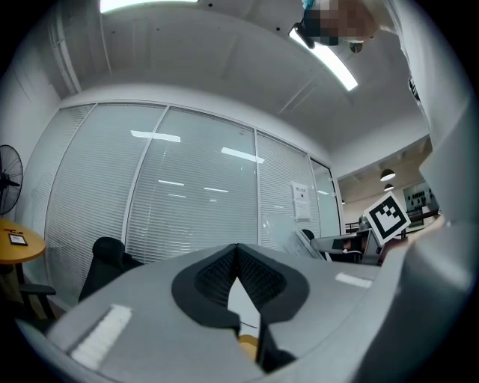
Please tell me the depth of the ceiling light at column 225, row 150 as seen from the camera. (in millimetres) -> 1131
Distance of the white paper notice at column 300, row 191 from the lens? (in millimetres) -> 1435
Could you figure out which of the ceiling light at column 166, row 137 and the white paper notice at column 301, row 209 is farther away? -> white paper notice
